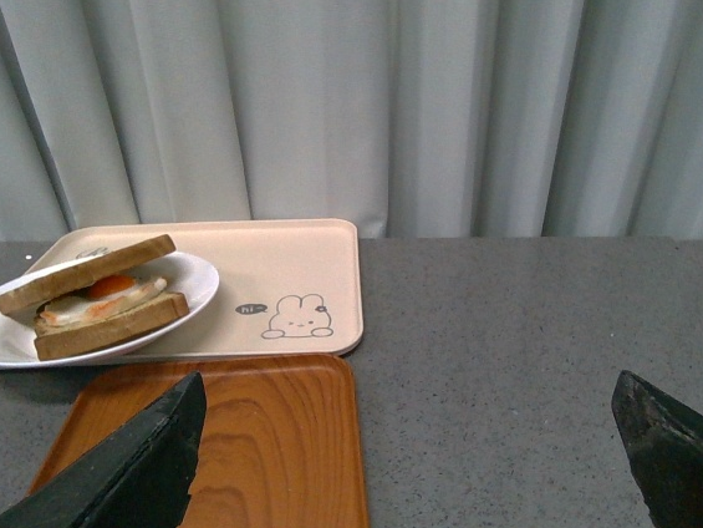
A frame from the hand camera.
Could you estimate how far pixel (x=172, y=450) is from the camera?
Estimated at 3.3 in.
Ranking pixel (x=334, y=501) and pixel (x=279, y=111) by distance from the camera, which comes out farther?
Pixel (x=279, y=111) is more distant.
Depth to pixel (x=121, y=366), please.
Pixel (x=121, y=366) sits about 16.7 in away.
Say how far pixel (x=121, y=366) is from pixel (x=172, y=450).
15.1 in
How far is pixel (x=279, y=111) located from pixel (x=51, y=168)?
Around 11.9 in, point to point.
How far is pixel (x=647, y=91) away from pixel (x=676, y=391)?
I get 13.7 in.
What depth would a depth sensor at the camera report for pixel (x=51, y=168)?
Roughly 24.6 in from the viewpoint.
